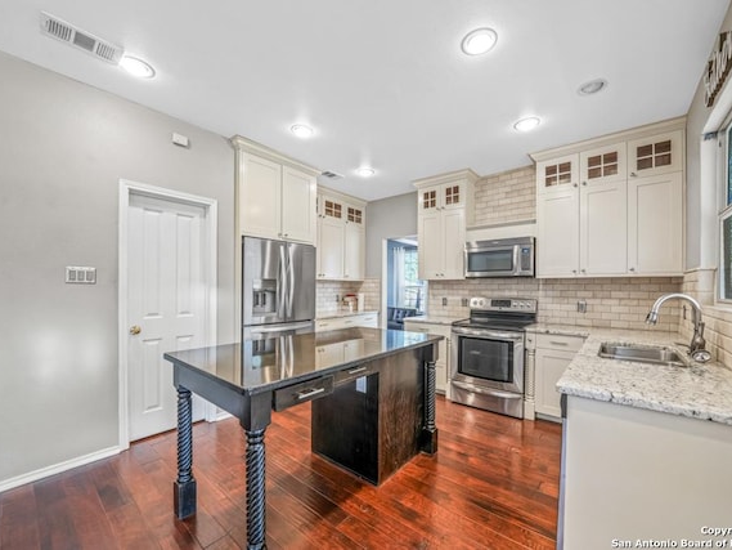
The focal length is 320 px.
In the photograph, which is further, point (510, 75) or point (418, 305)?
point (418, 305)

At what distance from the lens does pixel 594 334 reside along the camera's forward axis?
2.73 metres

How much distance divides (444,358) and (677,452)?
273cm

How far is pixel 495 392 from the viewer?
323 centimetres

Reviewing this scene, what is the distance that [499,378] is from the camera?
3.22 meters

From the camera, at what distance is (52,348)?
224 centimetres

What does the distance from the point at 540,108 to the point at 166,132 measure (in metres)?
3.09

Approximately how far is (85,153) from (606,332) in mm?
4411

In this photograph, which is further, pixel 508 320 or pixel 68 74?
pixel 508 320

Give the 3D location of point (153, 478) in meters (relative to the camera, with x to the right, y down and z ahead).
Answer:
(-1.41, 1.36, 2.20)

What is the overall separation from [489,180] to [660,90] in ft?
6.14

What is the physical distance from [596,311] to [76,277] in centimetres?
451

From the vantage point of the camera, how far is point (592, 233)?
300 cm

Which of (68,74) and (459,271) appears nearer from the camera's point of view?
(68,74)

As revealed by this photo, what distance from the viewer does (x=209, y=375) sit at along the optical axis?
58.4 inches

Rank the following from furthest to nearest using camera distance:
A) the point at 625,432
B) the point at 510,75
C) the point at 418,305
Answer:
the point at 418,305 → the point at 510,75 → the point at 625,432

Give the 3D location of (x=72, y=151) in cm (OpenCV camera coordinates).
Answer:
(-206, -87, 233)

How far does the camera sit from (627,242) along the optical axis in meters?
2.83

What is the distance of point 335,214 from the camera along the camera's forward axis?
15.8 feet

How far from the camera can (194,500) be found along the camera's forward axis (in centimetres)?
186

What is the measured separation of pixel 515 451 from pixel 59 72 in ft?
14.0

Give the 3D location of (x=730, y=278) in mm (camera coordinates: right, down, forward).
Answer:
(2219, 23, 1901)

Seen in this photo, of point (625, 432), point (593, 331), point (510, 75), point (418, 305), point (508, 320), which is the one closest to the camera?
point (625, 432)
